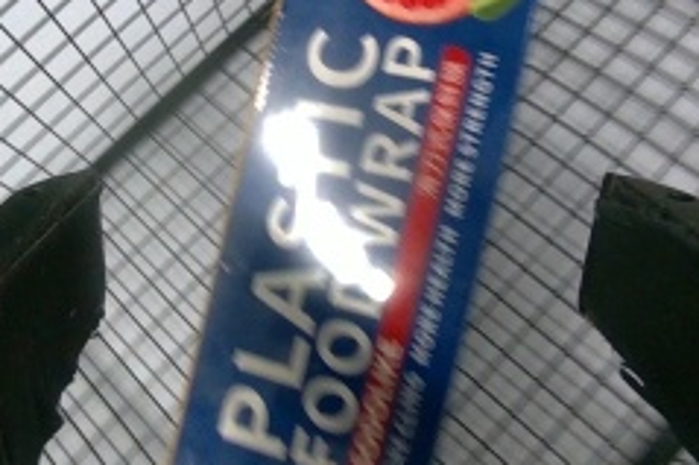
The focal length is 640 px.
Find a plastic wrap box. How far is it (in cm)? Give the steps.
Position in the image: (364, 212)
Endpoints: (246, 152), (490, 209)
Size in pixels = sqrt((490 - 246)**2 + (209 - 152)**2) = 251 px
Real size ~ 4.8 cm
Depth = focal length * real size / size in pixels = 640 * 4.8 / 251 = 12.2 cm
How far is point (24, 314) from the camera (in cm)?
7.2
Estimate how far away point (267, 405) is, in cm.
12.3
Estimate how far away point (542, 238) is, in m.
0.213
